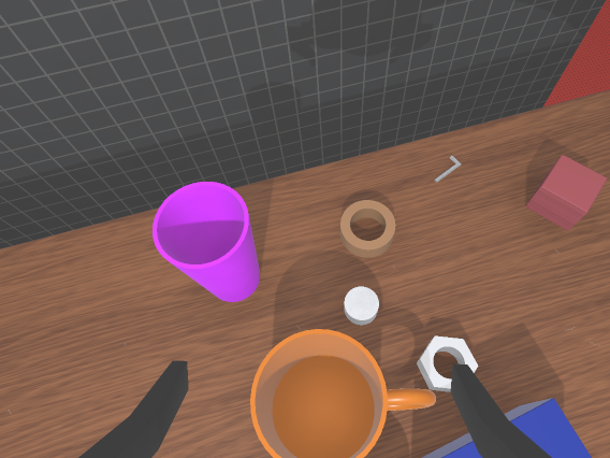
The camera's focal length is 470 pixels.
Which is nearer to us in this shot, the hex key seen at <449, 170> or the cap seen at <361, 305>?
The cap

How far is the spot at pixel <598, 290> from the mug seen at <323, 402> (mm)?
253 mm

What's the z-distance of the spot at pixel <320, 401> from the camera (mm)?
372 mm

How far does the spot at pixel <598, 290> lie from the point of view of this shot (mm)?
395 mm

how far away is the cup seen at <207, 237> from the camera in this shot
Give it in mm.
392 mm

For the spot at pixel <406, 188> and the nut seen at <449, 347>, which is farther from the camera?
The spot at pixel <406, 188>

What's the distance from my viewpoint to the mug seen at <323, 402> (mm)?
371 mm

